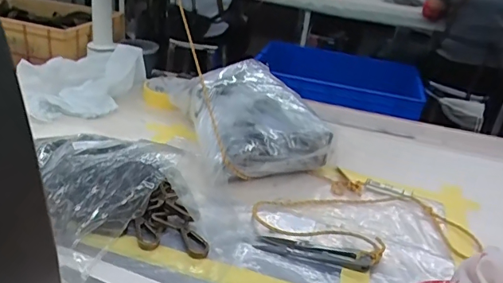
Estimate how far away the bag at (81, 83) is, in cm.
67.7
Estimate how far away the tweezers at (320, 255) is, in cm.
41.2
